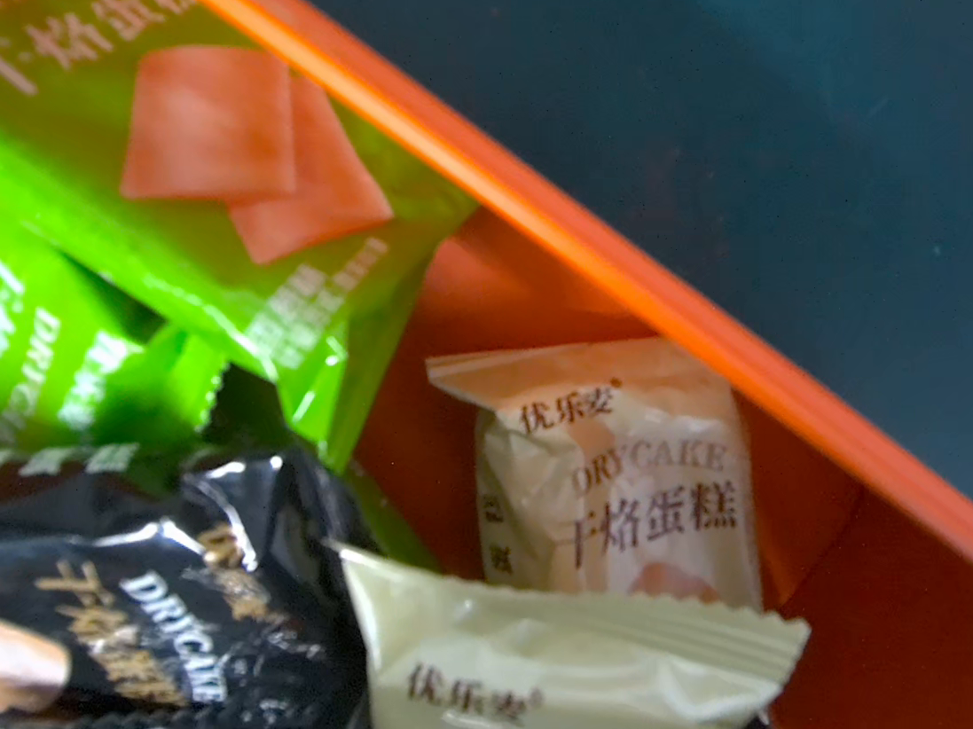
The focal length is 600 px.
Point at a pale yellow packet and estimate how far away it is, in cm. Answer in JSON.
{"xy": [495, 685], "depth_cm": 6.6}
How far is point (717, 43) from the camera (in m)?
0.103
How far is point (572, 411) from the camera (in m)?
0.095
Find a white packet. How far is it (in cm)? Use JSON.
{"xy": [613, 460], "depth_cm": 9.4}
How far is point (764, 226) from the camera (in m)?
0.111
